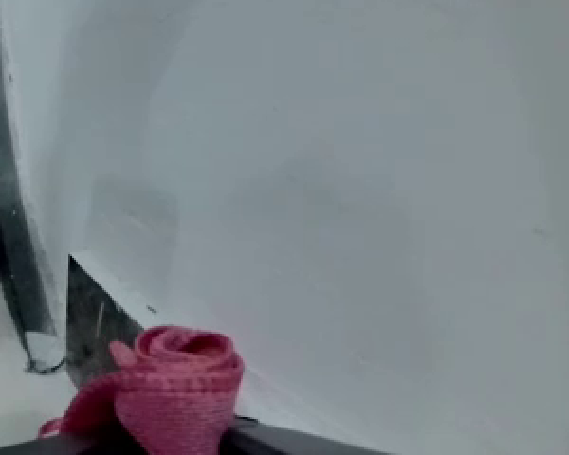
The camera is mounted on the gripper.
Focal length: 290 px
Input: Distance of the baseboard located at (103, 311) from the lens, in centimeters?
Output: 14.9 cm
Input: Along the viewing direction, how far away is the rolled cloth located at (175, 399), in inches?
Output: 2.7 in
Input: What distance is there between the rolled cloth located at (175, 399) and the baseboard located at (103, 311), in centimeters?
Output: 11.5 cm
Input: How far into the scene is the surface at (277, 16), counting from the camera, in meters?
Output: 0.116 m
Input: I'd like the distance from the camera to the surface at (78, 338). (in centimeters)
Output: 16.7 cm
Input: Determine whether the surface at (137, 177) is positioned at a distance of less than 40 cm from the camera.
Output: Yes
